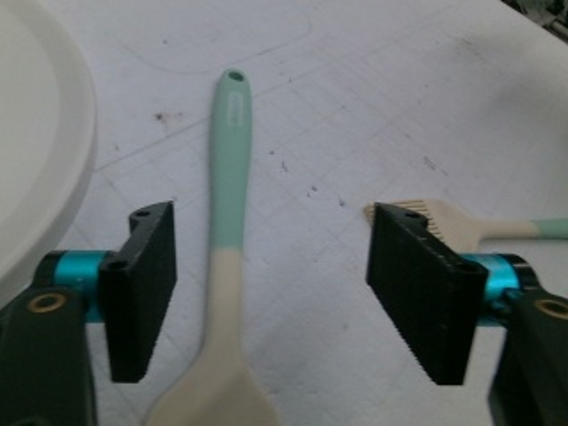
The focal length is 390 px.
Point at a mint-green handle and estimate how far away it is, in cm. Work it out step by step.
Location: (229, 126)
Edges: (212, 159), (249, 159)
Apparent size = 249 − 212 = 37 px
Real size ≈ 1.6 cm
Depth = focal length × real size ÷ apparent size = 390 × 1.6 ÷ 37 = 16.9 cm
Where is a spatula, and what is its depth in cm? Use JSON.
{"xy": [215, 396], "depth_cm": 11.1}
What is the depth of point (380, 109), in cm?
22.9
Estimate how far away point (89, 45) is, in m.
0.181
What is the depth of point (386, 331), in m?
0.141
